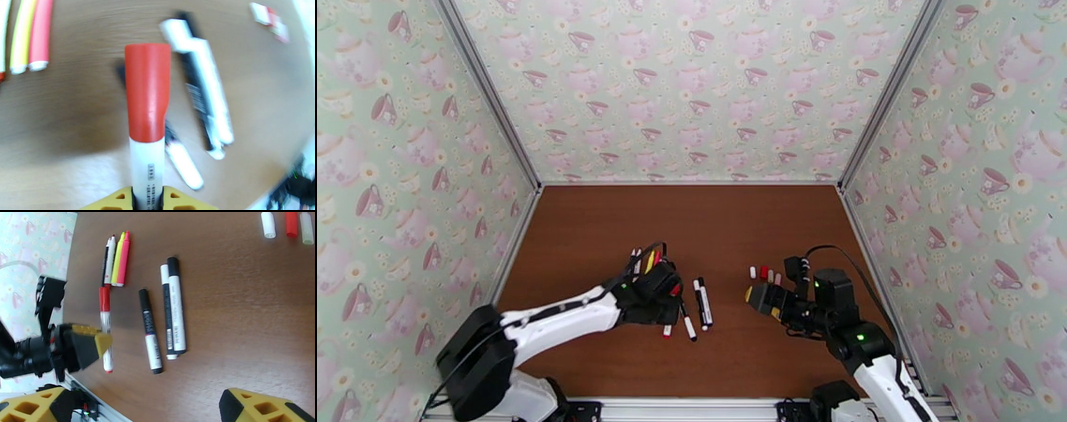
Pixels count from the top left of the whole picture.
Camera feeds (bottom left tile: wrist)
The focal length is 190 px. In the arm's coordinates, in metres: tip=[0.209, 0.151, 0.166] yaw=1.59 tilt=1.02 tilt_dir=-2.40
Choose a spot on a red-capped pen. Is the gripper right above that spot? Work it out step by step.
Red-capped pen: pixel (105, 325)
Going straight down, the gripper lands at: (250, 362)
Gap right in the picture ≈ -0.182 m
Gap up in the picture ≈ 0.056 m
Picture right, in the arm's axes = (cos(yaw), sin(yaw)) = (cos(1.59), sin(1.59)) = (-0.019, 1.000)
Picture up, in the arm's axes = (-sin(yaw), cos(yaw)) = (-1.000, -0.019)
Move = gap right * picture right + gap up * picture up = -0.182 * (-0.019, 1.000) + 0.056 * (-1.000, -0.019) = (-0.053, -0.183) m
Goal = tip + move = (0.209, 0.151) + (-0.053, -0.183) = (0.156, -0.032) m
Length of the move = sqrt((-0.053)^2 + (-0.183)^2) = 0.191 m
Lined up (within 0.02 m)? 0.191 >= 0.02, so no
